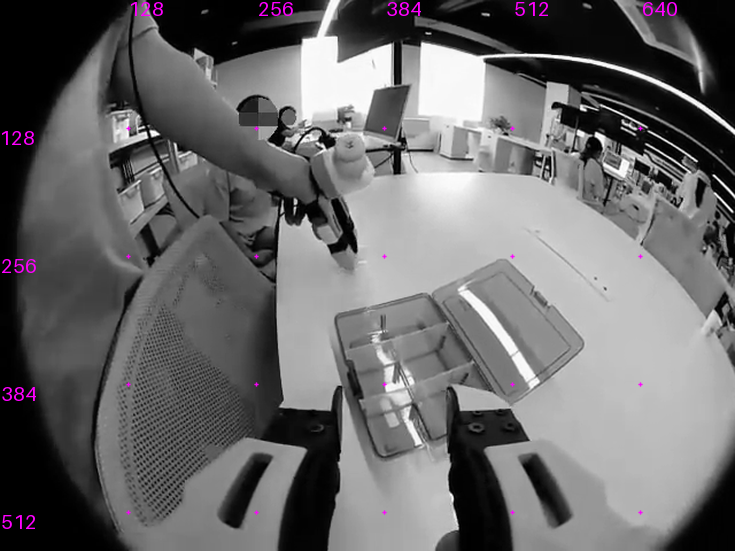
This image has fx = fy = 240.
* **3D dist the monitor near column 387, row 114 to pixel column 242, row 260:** 0.83 m
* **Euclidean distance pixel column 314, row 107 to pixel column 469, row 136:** 2.82 m
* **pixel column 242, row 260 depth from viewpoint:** 0.31 m
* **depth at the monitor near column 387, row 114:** 0.80 m
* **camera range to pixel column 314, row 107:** 3.08 m
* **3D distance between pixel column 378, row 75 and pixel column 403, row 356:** 4.36 m
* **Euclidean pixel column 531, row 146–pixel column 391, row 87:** 3.06 m
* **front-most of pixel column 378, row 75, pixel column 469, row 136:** Pixel column 378, row 75
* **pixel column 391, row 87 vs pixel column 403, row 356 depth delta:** 0.50 m
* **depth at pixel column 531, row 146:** 2.67 m
